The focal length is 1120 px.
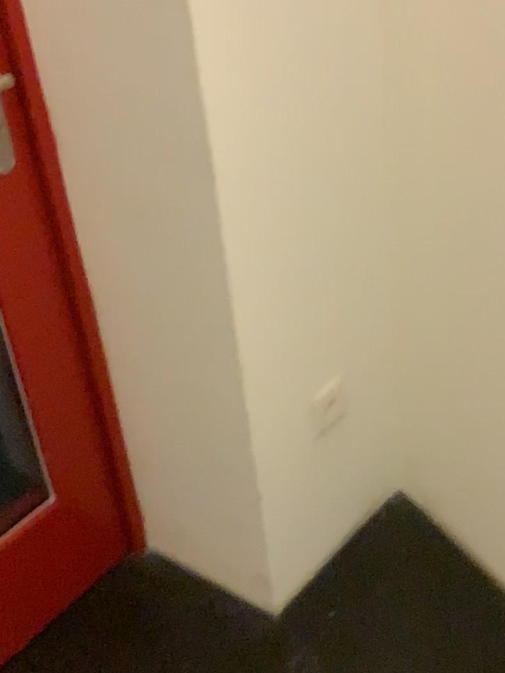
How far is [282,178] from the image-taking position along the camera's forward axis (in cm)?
161

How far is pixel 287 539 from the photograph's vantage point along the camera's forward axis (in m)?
1.95

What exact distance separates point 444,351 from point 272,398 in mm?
324

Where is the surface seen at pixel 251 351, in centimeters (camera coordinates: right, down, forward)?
(0, 2, 169)

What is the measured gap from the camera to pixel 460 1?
148 cm

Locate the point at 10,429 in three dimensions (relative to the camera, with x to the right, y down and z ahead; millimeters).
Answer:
(-405, 156, 1924)

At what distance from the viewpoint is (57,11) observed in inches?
59.1

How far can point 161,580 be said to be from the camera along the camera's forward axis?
2.09 meters

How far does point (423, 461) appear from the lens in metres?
2.10

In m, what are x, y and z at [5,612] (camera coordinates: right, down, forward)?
(-0.42, 0.47, 1.96)

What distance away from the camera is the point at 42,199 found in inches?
67.7

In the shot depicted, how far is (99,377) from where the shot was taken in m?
1.93

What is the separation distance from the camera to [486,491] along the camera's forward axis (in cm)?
192

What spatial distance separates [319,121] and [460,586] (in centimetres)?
90
